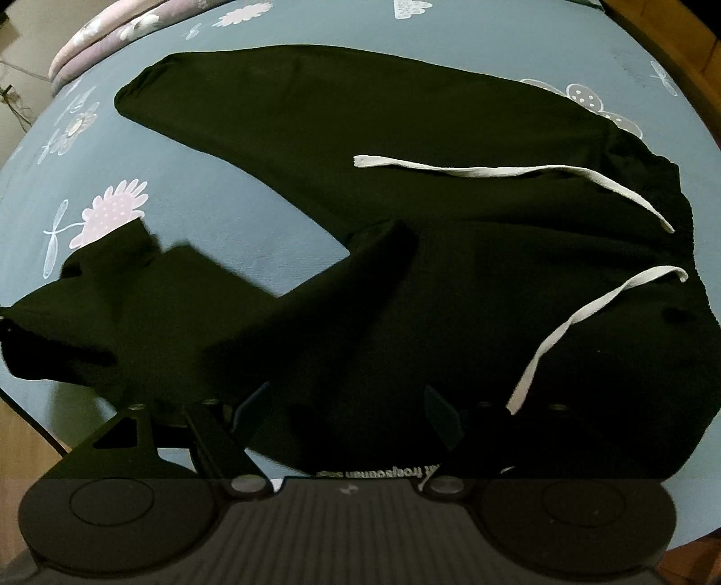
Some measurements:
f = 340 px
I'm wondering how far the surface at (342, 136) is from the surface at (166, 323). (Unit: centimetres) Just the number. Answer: 22.3
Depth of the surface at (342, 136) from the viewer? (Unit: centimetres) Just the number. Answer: 28.0
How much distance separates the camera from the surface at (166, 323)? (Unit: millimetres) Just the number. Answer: 223
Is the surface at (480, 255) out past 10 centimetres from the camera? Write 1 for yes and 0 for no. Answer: 1
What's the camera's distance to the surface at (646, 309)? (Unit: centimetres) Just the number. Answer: 16.9
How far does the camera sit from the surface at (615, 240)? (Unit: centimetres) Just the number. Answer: 19.3
